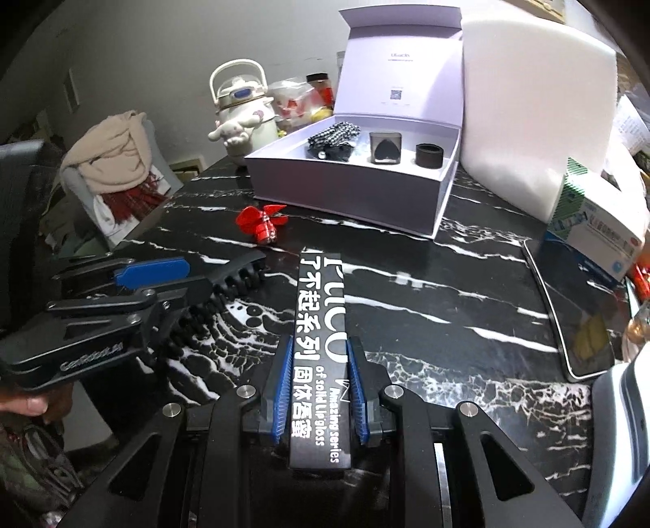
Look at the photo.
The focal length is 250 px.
From the viewpoint of this shot, is point x=393, y=288 under 8.8 in away?
(A) No
(B) Yes
(B)
Is point x=323, y=262 nearer to the camera than point x=196, y=316, or the other way round?
(A) point x=196, y=316
(B) point x=323, y=262
(B)
I'd like the distance from the camera to point x=109, y=342.
(A) 3 in
(B) 2 in
(A)
If you stretched a string from point x=382, y=394 straight to point x=393, y=288, how long would it be?
(A) 2 in
(B) 1 in
(C) 4 in
(C)
Which sits closer to the camera, point x=380, y=328 or point x=382, y=394, in this frame?
(A) point x=380, y=328
(B) point x=382, y=394
(B)
How much distance separates the camera from point x=200, y=188?
(A) 31 in
(B) 15 in
(B)
